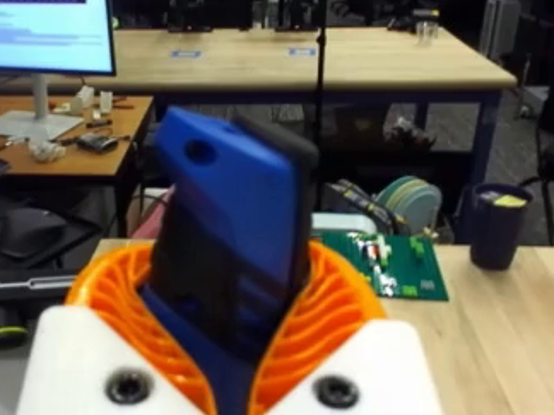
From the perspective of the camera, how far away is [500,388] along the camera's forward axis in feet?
2.17

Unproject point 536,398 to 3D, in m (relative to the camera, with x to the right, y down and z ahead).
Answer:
(0.257, 0.192, 0.649)

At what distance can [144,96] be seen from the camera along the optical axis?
5.498ft

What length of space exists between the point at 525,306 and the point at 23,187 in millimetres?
867

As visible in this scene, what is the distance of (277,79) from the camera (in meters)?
1.72

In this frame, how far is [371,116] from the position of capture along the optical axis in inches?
85.66

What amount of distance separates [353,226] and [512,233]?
0.23 m

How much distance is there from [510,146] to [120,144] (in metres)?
2.75

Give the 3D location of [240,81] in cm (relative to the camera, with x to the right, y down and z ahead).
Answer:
(-10.2, -34.2, 169.5)

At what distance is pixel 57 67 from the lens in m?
1.27

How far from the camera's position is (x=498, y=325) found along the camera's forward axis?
757mm

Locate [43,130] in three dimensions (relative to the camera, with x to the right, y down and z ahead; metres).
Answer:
(-0.515, -0.170, 1.340)

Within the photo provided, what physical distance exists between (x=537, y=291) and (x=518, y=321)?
0.255 feet

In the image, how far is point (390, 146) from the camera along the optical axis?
82.26 inches

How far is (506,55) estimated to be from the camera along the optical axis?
4.38m

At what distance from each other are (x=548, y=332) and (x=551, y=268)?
5.91 inches

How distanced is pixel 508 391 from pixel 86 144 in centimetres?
92.7

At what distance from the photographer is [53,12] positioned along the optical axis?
122.0 centimetres
